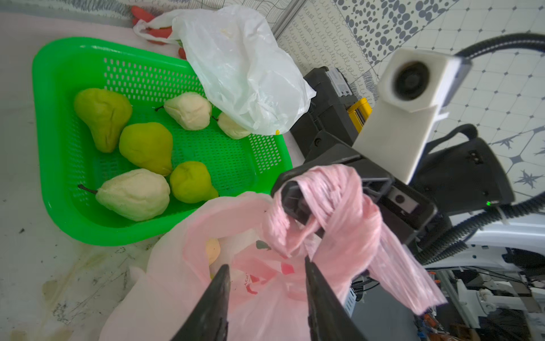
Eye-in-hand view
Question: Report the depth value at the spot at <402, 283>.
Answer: 11.5 cm.

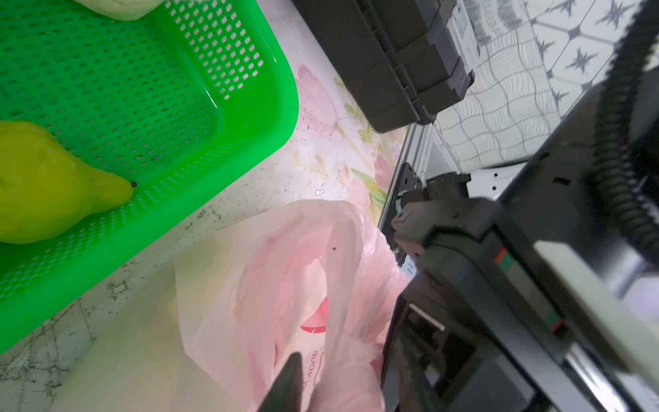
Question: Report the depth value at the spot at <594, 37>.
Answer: 49.0 cm.

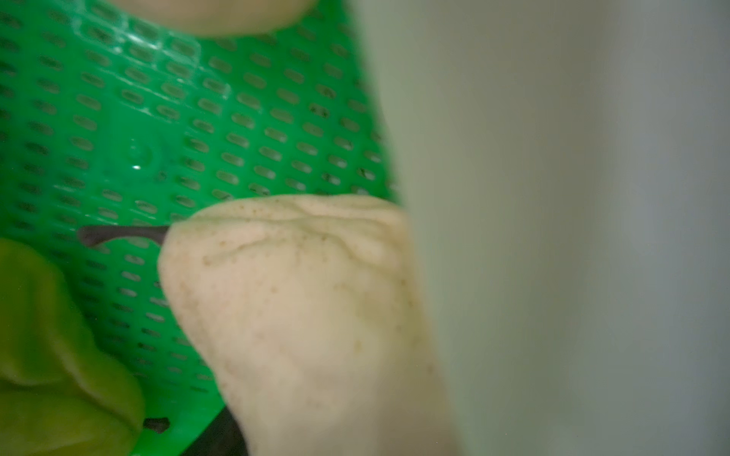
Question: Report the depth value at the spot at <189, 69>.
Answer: 8.4 cm.

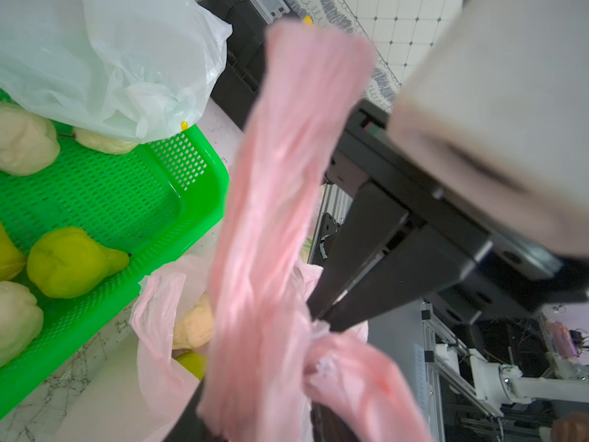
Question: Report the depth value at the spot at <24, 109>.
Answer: 22.7 cm.

